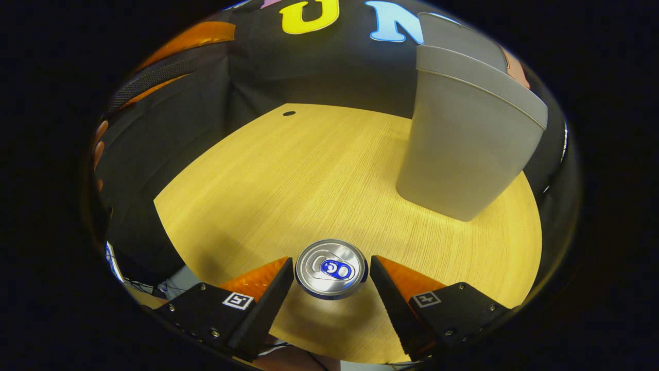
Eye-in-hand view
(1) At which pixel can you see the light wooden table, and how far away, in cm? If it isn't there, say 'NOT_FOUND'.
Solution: (309, 175), 30.7 cm
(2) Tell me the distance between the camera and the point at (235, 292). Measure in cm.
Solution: 6.8 cm
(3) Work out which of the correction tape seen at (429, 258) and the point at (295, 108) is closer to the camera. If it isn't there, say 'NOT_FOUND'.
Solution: NOT_FOUND
